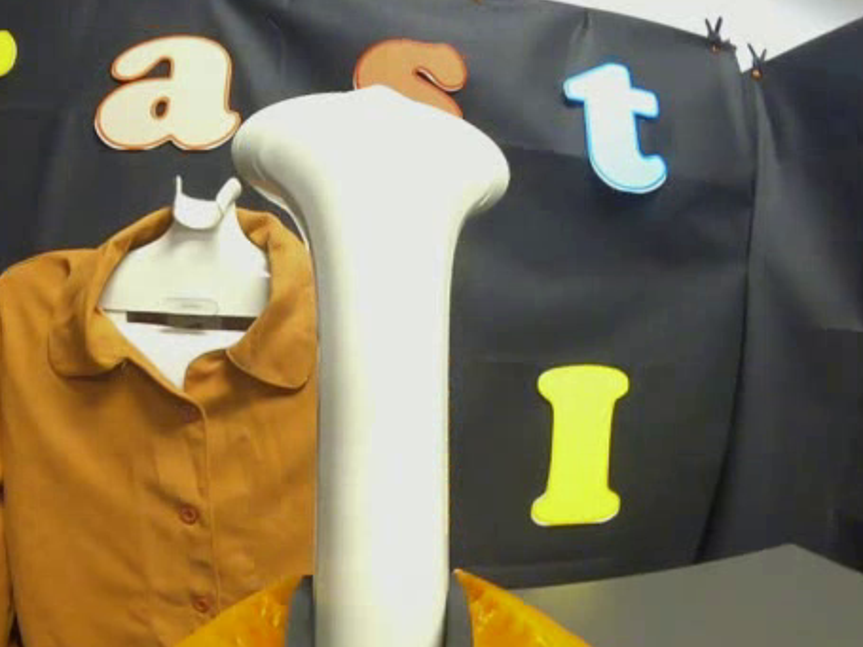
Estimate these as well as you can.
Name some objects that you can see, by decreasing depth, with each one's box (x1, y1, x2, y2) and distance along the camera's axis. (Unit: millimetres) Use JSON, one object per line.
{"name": "blue white letter", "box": [563, 61, 668, 194], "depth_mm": 1023}
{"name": "yellow letter", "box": [531, 364, 630, 526], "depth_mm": 987}
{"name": "yellow letter", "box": [95, 36, 239, 152], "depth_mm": 905}
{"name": "white clothes hanger", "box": [99, 178, 271, 385], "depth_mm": 503}

